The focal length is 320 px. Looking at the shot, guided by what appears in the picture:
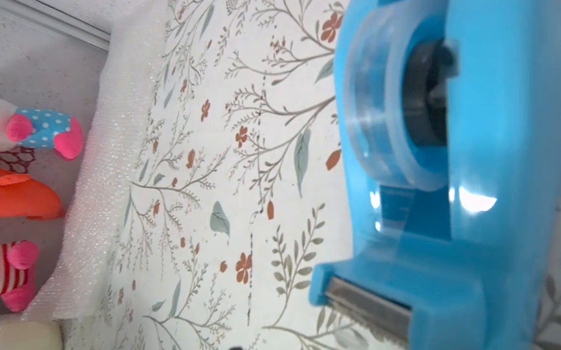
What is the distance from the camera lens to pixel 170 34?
1.385 ft

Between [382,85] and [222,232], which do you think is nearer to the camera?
[382,85]

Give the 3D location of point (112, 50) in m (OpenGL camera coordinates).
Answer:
(-0.290, 0.207, -0.646)

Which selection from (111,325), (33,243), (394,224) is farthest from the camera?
(33,243)

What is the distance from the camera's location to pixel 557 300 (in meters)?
0.070

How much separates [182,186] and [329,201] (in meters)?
0.179

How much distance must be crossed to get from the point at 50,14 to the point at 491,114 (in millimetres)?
827

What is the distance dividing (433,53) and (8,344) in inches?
25.65

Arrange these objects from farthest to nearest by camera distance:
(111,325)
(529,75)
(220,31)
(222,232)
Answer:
1. (111,325)
2. (220,31)
3. (222,232)
4. (529,75)

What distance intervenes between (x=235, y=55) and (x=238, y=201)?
11.3cm

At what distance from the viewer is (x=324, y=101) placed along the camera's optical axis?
0.161 m

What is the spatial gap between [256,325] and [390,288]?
0.391 ft

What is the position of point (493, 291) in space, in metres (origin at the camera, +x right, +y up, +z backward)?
(0.048, -0.025, -0.065)

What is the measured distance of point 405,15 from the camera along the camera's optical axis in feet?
0.216

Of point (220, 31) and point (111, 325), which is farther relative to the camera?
point (111, 325)

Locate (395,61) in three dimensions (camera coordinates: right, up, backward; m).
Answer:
(0.024, 0.022, -0.065)

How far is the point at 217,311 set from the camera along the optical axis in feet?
0.673

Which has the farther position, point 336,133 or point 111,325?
point 111,325

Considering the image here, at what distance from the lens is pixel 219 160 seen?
0.245m

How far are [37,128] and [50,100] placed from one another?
0.373 feet

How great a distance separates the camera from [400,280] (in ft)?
0.233

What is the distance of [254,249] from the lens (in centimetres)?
18.6

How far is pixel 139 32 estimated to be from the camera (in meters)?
0.513
